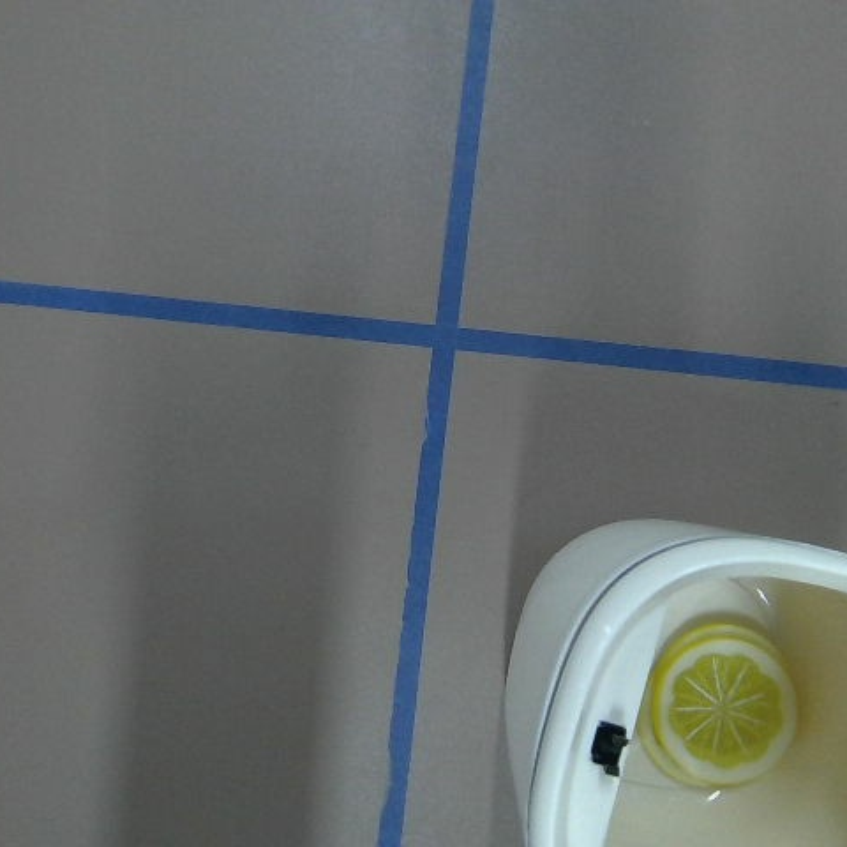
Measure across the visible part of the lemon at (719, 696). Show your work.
Real size ≈ 6.9 cm
Opposite edges: (719, 620), (719, 787)
Size in pixels = 787 - 620 = 167 px
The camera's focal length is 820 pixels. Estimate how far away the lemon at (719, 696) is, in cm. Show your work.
Distance from the camera = focal length · real size / size in pixels = 820 · 6.9 / 167 = 33.9 cm
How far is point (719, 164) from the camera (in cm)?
36.0
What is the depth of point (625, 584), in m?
0.226
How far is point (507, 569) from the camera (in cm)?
35.6
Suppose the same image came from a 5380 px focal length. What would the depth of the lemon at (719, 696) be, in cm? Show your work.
Distance from the camera = focal length · real size / size in pixels = 5380 · 6.9 / 167 = 222.3 cm
